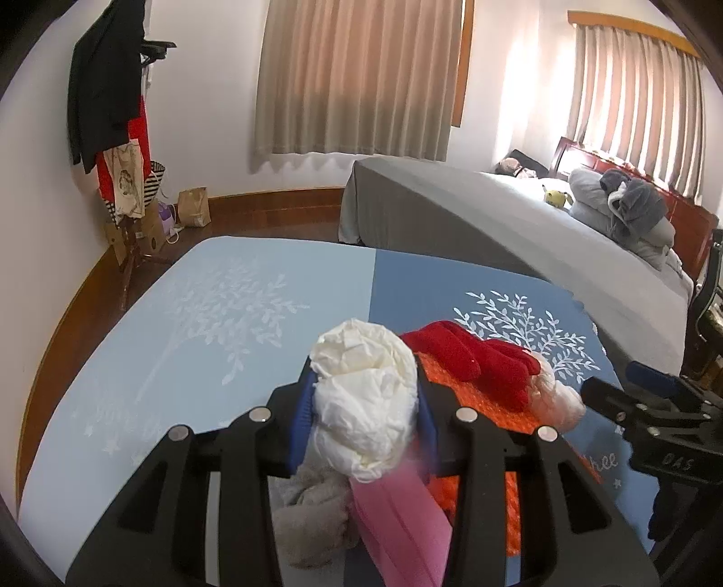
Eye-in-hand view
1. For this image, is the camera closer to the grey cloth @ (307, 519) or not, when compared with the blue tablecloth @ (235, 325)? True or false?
true
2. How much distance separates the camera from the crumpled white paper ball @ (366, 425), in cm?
8.1 centimetres
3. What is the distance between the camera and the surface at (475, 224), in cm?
77.6 centimetres
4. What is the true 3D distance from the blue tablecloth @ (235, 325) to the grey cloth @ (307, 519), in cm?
18.9 centimetres
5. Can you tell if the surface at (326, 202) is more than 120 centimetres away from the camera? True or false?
true
